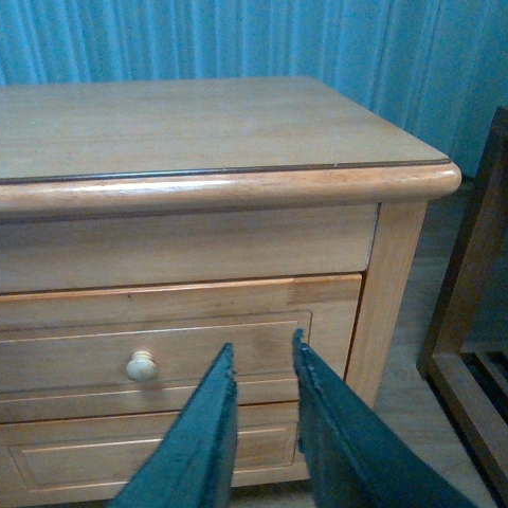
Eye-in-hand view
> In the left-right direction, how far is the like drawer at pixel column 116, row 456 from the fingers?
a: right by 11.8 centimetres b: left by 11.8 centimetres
b
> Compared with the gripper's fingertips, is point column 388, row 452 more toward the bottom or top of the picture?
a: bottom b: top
a
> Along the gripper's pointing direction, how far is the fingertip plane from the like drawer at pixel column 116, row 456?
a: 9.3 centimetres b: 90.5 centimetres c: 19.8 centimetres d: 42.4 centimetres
c
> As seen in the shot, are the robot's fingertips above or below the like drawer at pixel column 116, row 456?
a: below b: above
b
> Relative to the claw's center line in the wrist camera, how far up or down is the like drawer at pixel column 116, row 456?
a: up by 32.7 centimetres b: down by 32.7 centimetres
b
